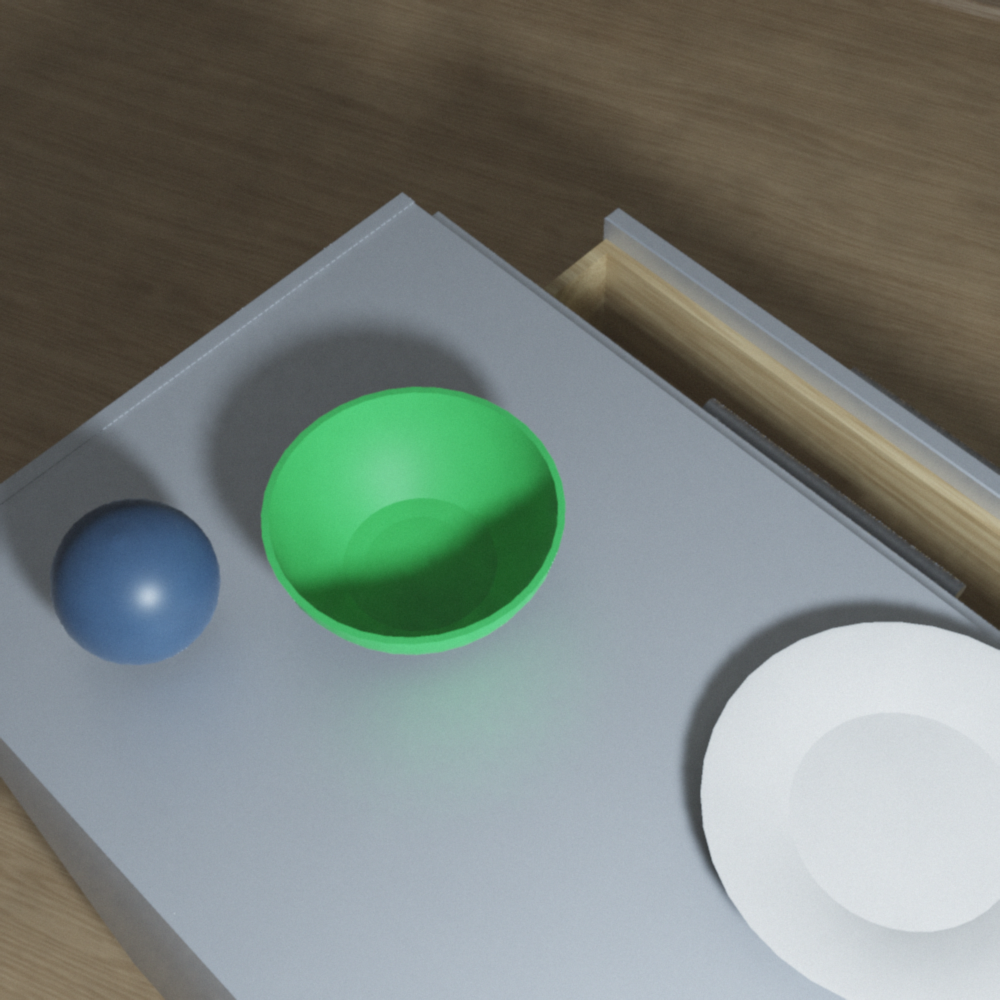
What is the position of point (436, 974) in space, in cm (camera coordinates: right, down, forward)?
(-2.4, 17.7, 59.9)

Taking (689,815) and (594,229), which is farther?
(594,229)

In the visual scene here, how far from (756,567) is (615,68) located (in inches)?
41.38

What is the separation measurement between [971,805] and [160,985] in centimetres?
60.8

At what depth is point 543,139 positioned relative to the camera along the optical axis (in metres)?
1.580

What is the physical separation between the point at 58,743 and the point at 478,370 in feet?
0.828

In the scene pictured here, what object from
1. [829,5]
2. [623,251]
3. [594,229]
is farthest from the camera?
[829,5]

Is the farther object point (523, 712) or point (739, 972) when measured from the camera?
point (523, 712)

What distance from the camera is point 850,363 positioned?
4.668 feet

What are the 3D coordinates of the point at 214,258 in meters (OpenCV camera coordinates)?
(-0.267, -0.226, 1.506)

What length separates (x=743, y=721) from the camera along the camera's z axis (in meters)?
0.636

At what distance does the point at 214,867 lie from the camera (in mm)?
623

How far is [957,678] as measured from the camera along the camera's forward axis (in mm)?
647

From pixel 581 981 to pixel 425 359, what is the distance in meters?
0.299

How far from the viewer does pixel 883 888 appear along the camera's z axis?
1.997 ft

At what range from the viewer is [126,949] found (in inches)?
42.57

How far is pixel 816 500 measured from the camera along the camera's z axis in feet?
2.366
